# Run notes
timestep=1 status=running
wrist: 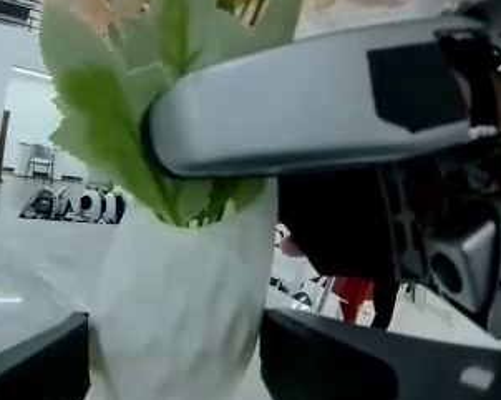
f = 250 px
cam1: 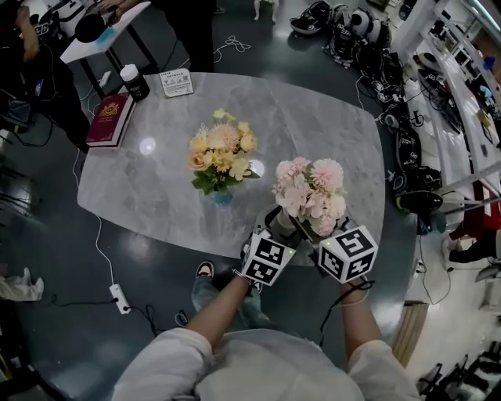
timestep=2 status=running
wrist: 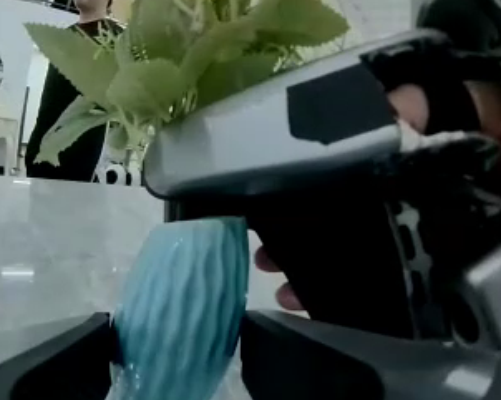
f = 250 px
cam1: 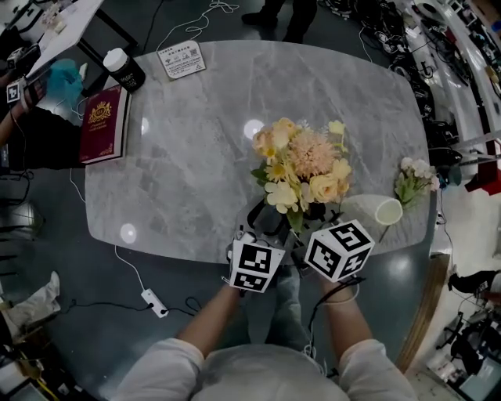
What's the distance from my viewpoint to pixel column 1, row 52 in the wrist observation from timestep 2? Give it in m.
1.71 m
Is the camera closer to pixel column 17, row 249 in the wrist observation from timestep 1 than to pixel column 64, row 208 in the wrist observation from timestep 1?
yes
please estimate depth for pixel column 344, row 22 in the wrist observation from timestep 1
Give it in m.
2.22 m
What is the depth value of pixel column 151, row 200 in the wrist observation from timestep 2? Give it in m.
0.53 m
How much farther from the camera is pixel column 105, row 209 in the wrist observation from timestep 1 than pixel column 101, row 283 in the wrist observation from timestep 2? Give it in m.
2.30 m
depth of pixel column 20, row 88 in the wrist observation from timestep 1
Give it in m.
3.34 m
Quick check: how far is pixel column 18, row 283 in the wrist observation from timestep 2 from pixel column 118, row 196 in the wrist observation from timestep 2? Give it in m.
0.35 m
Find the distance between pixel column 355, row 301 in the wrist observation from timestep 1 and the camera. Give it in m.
1.89 m
